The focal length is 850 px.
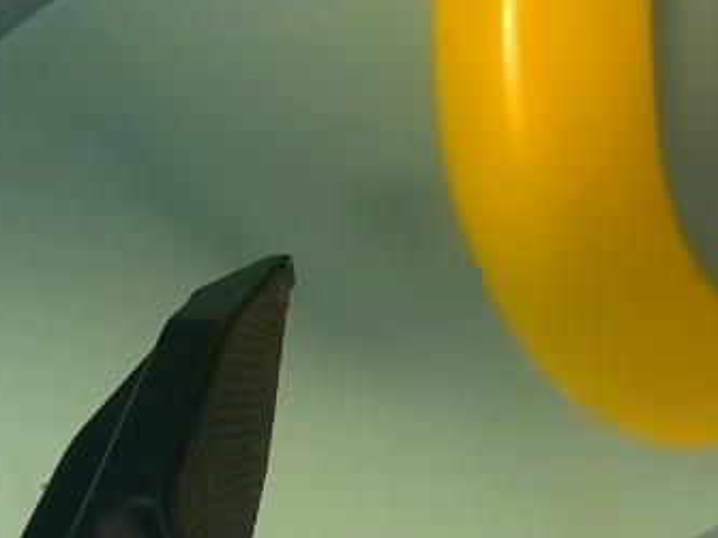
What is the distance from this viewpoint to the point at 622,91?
0.446 feet

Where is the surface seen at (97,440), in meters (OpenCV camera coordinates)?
(-0.027, 0.018, 0.092)

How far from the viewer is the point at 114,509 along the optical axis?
0.085 m

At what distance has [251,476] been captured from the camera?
11.1 cm

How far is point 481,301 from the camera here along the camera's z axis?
16.5 centimetres

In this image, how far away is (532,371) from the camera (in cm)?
17.3

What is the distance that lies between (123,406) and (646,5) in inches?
4.00

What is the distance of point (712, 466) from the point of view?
0.185 meters

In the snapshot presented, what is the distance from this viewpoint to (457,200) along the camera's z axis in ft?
0.496

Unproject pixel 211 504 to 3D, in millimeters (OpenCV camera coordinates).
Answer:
(-16, 26, 97)

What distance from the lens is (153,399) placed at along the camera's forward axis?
0.317 ft

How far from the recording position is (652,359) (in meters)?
0.158

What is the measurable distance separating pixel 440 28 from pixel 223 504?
0.084 meters

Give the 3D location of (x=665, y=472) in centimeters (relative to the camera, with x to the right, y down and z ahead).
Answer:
(6.9, 4.6, 18.4)
